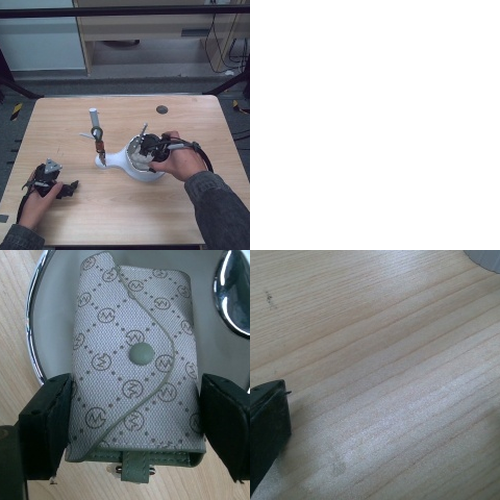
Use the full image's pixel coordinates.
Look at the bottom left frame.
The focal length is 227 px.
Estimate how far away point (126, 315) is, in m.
0.093
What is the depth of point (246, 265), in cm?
9.6
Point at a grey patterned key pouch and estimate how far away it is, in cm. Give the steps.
Position in the image: (133, 360)
Endpoints: (73, 364), (197, 372)
Size in the image = sqrt((197 - 73)^2 + (372 - 364)^2) = 124 px
True size ≈ 5.0 cm
Depth = focal length * true size / size in the image = 227 * 5.0 / 124 = 9.2 cm
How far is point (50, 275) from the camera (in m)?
0.114
